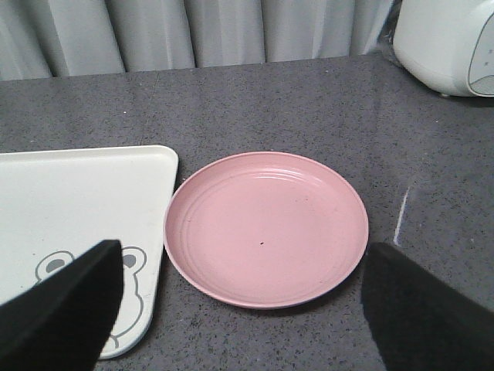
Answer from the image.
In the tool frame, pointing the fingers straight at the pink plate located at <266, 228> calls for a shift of 0.023 m to the right and 0.121 m down.
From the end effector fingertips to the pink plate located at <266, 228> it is 0.270 m.
